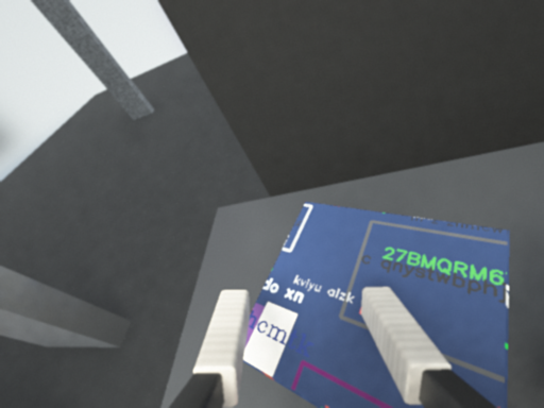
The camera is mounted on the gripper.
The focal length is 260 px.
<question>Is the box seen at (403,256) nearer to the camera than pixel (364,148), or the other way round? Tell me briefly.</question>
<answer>The box seen at (403,256).</answer>
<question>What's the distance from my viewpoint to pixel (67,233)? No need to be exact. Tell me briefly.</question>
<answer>Close to 175 centimeters.</answer>
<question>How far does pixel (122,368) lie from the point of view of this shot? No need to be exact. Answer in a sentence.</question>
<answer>It's roughly 94 centimeters from the lens.</answer>
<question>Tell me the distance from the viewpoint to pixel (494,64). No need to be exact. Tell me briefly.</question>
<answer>29 centimeters, roughly.</answer>
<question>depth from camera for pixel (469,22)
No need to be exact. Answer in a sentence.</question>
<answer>I'd estimate 26 centimeters.</answer>
